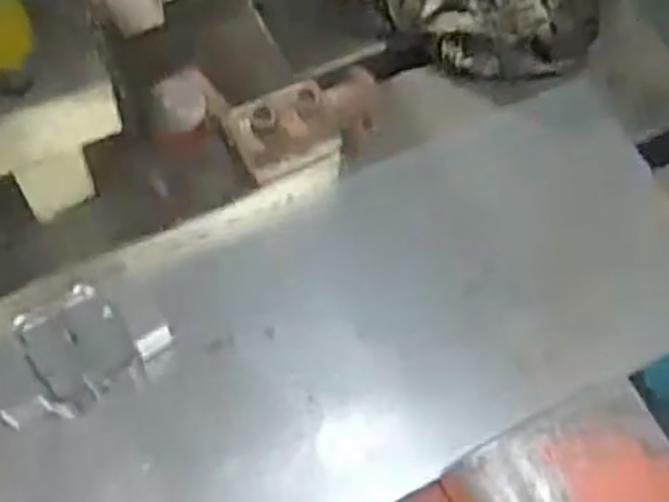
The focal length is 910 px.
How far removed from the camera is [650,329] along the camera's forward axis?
0.579 meters

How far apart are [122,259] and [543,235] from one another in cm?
27.1

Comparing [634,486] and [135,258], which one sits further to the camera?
[135,258]

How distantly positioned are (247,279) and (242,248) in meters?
0.021

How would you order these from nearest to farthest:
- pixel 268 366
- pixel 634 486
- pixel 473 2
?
pixel 634 486
pixel 268 366
pixel 473 2

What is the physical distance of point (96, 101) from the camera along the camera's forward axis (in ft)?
1.559

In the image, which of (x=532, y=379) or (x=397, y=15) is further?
(x=397, y=15)

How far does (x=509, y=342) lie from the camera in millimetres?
574

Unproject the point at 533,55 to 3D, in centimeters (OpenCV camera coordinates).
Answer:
(13.9, -13.6, 63.5)

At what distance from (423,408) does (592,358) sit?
0.112 m

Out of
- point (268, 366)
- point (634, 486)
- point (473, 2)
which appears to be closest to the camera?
point (634, 486)

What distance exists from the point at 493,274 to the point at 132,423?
0.801 ft

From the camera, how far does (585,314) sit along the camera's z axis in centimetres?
58.2

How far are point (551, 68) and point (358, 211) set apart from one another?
174mm

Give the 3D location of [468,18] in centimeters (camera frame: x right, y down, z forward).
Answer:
(9.2, -15.9, 62.3)

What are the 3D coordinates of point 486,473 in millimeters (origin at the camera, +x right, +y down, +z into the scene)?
(87, 127, 518)

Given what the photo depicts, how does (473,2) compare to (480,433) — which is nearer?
(480,433)

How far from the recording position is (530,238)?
23.48 inches

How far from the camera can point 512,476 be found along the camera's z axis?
0.515m

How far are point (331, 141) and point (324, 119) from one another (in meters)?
0.019

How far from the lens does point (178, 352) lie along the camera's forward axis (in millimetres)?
550

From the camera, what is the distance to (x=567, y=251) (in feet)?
1.950

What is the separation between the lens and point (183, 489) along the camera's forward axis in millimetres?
528
